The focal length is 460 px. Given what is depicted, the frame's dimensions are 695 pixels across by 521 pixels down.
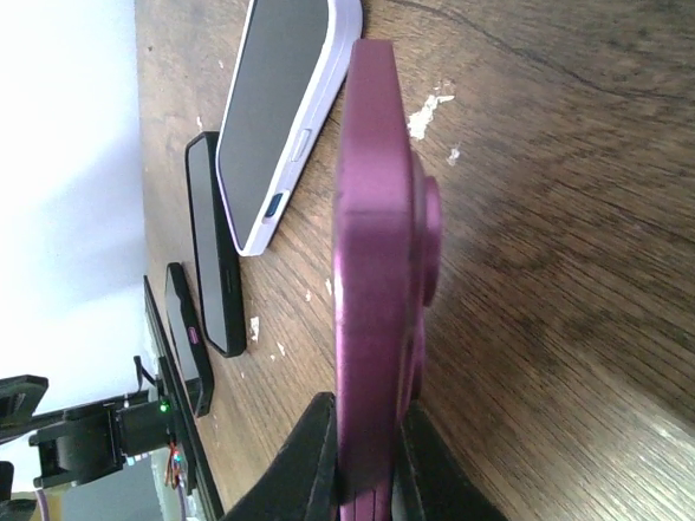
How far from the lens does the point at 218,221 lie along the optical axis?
0.972 ft

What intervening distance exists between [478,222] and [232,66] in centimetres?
21.5

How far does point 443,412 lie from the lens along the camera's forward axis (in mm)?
138

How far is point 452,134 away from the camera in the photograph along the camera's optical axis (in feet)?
0.398

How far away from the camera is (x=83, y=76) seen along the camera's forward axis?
0.650m

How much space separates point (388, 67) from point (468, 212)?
0.051 meters

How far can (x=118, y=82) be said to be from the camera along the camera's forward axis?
2.211ft

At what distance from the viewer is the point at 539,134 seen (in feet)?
0.322

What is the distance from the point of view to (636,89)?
80mm

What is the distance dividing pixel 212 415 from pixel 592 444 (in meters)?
0.405

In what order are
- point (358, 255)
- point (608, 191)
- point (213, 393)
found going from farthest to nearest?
point (213, 393) > point (608, 191) > point (358, 255)

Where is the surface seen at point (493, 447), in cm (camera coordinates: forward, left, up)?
(12.1, -3.9, -4.9)

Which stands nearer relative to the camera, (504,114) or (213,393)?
(504,114)

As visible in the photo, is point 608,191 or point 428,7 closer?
point 608,191

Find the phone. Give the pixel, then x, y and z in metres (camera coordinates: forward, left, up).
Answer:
[377,241], at (0.052, -0.003, 0.002)

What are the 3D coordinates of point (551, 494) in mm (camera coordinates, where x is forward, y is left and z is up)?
(107, -48, -55)

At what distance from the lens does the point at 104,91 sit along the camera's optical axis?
672 mm

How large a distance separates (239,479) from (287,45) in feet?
1.096
